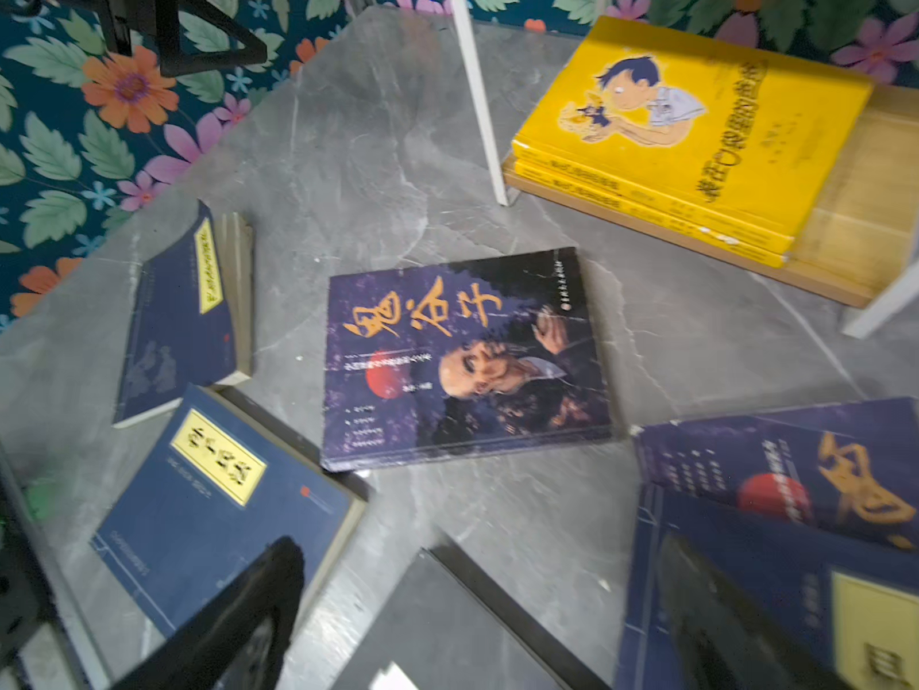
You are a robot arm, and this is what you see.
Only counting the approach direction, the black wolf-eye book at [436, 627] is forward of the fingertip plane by 0.065 metres.
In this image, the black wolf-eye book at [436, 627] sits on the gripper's left.
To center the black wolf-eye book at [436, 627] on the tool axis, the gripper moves 0.020 metres to the left and 0.151 metres down.
